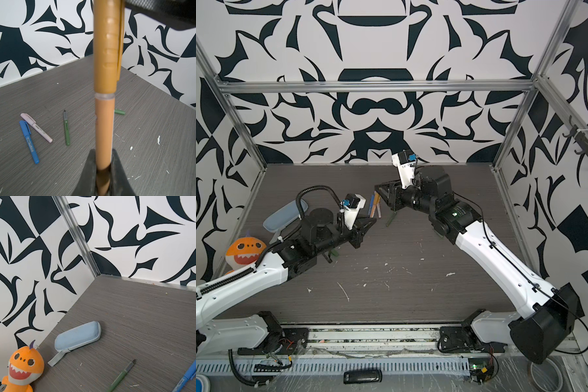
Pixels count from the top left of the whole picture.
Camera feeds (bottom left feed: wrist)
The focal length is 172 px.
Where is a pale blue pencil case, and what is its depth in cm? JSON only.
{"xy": [78, 337], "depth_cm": 59.9}
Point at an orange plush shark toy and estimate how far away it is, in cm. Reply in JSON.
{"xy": [23, 372], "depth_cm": 56.2}
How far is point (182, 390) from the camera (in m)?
0.390
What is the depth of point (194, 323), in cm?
47.3
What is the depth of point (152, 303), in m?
0.590
